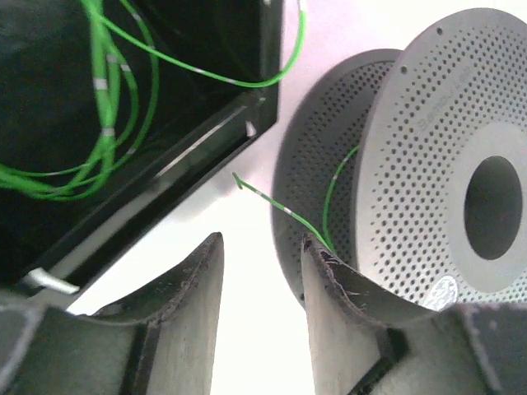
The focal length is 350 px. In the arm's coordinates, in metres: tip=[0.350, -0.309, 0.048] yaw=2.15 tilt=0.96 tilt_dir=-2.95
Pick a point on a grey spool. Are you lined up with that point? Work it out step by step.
Grey spool: at (468, 177)
Going straight down, the gripper lands at: (229, 232)
Gap right in the picture ≈ 0.097 m
Gap up in the picture ≈ 0.027 m
Picture right, in the arm's axes = (cos(yaw), sin(yaw)) = (cos(2.15), sin(2.15)) = (-0.547, 0.837)
Picture up, in the arm's axes = (-sin(yaw), cos(yaw)) = (-0.837, -0.547)
Move = gap right * picture right + gap up * picture up = 0.097 * (-0.547, 0.837) + 0.027 * (-0.837, -0.547) = (-0.076, 0.066) m
New position = tip + move = (0.350, -0.309) + (-0.076, 0.066) = (0.274, -0.243) m
Distance to move = sqrt((-0.076)^2 + 0.066^2) = 0.101 m
Lined up (within 0.02 m)? 0.101 >= 0.02, so no
